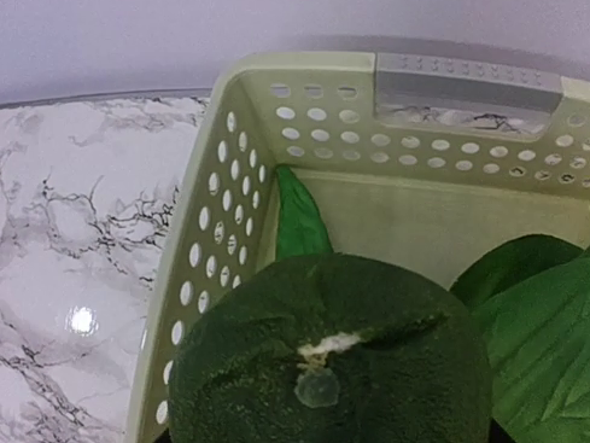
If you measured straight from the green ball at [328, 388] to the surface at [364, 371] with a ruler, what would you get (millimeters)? 7 mm
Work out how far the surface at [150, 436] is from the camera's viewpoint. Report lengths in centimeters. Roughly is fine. 12 cm
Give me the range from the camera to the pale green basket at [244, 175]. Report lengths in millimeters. 190 mm
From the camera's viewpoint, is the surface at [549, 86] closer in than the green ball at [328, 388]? No
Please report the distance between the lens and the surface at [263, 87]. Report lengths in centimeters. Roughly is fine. 17 cm
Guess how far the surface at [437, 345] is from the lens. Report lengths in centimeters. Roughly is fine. 7 cm
